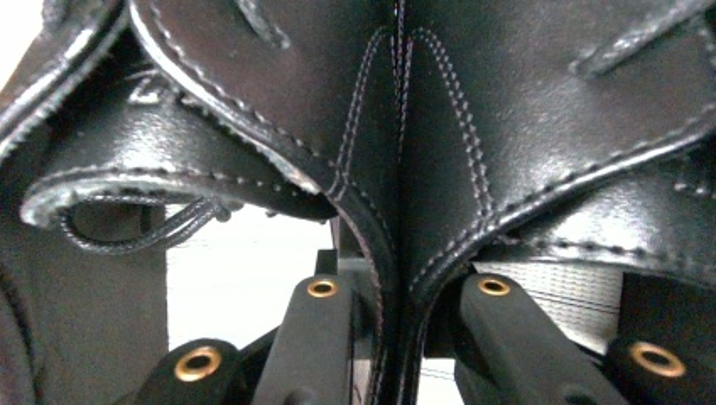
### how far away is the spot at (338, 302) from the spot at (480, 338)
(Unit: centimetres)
Approximately 2.6 centimetres.

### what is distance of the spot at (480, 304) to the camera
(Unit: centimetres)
Approximately 6.9 centimetres.

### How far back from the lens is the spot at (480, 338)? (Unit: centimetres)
Approximately 6.4 centimetres.

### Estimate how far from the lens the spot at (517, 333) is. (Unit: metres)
Approximately 0.061 metres.

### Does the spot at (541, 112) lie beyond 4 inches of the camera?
No.

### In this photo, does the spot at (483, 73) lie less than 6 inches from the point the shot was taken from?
Yes.

